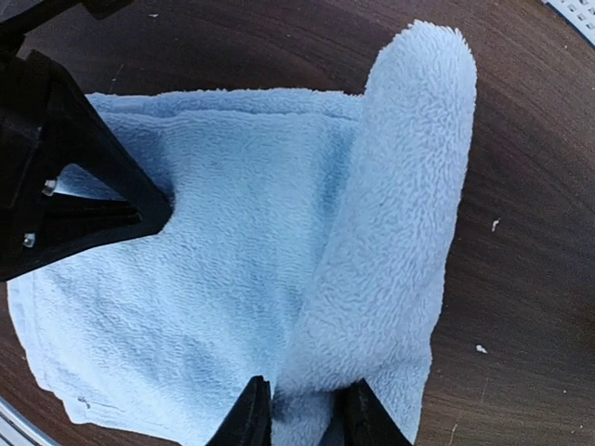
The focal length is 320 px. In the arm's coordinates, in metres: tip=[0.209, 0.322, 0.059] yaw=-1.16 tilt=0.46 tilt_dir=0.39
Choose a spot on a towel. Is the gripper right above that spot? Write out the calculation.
Towel: at (292, 271)
Going straight down, the gripper lands at: (307, 389)
Gap right in the picture ≈ -0.005 m
Gap up in the picture ≈ 0.036 m
Picture right, in the arm's axes = (cos(yaw), sin(yaw)) = (cos(-1.16), sin(-1.16)) = (0.399, -0.917)
Picture up, in the arm's axes = (-sin(yaw), cos(yaw)) = (0.917, 0.399)
Move = gap right · picture right + gap up · picture up = -0.005 · (0.399, -0.917) + 0.036 · (0.917, 0.399) = (0.031, 0.019) m
New position = tip + move = (0.209, 0.322) + (0.031, 0.019) = (0.240, 0.341) m
Length of the move = √(0.031² + 0.019²) = 0.036 m
Lined up (within 0.02 m)? 0.036 ≥ 0.02, so no
